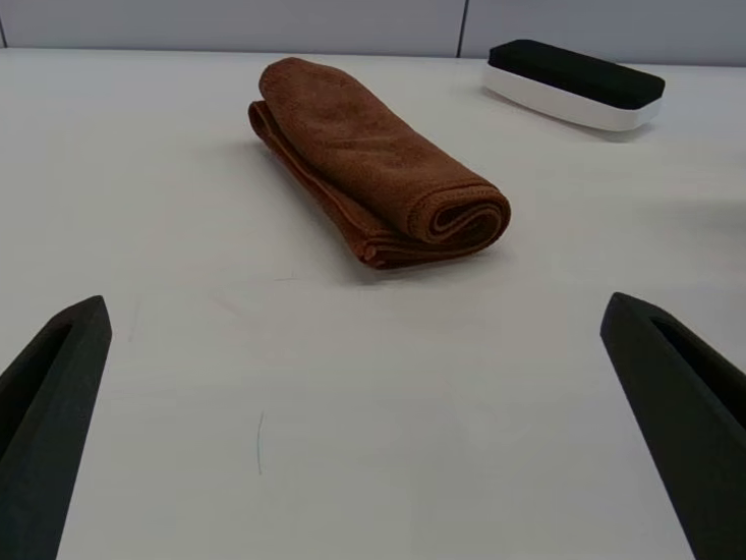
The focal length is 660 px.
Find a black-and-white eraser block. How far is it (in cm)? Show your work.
Position in the image: (571, 86)
Opposite edges: (488, 63), (658, 110)
Apparent span = sqrt((658 - 488)^2 + (110 - 63)^2) = 176 px
Real span: about 13.8 cm
Depth = focal length * real span / apparent span = 660 * 13.8 / 176 = 51.8 cm
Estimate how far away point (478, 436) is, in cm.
25.8
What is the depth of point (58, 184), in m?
0.412
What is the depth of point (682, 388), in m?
0.097
